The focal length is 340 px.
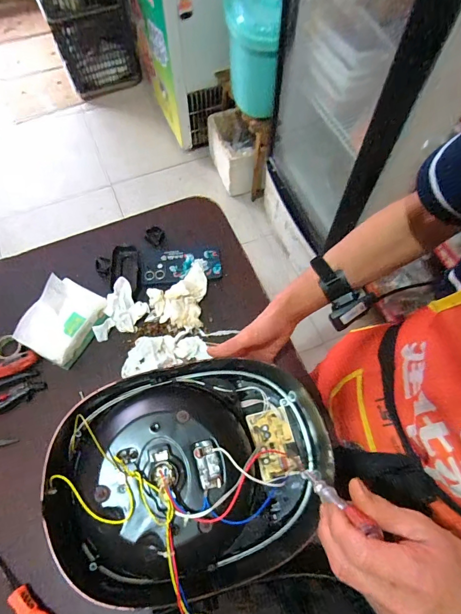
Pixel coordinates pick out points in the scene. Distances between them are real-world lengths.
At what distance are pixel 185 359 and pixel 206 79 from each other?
1562 mm

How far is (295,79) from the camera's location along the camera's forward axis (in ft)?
4.25

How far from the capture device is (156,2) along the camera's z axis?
1422 millimetres

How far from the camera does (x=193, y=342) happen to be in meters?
0.64

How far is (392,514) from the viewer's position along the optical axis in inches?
10.51

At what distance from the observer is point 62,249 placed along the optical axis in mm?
729

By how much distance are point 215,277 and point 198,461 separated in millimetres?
386

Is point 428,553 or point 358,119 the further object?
point 358,119

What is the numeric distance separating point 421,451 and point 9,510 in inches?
24.11

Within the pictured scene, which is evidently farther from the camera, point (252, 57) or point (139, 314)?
point (252, 57)

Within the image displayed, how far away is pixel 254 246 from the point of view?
1642 millimetres

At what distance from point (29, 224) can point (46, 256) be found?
1.06 meters

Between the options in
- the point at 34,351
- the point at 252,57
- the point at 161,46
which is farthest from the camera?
the point at 161,46

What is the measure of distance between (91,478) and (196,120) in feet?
5.48

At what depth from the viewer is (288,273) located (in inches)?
62.62

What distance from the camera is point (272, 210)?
1.52 metres

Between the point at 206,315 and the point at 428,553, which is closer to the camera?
the point at 428,553

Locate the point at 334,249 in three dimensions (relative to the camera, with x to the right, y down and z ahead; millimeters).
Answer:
(143, -78, 479)

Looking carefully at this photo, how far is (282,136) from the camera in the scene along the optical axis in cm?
151.1

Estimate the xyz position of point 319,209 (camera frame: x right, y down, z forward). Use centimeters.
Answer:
(35.1, -38.1, 138.0)

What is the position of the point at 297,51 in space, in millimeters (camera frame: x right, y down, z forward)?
(225, -853, 1210)

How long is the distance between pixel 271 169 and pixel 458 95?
75.5 centimetres

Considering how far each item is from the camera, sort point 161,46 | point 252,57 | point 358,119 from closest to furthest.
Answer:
point 358,119
point 252,57
point 161,46
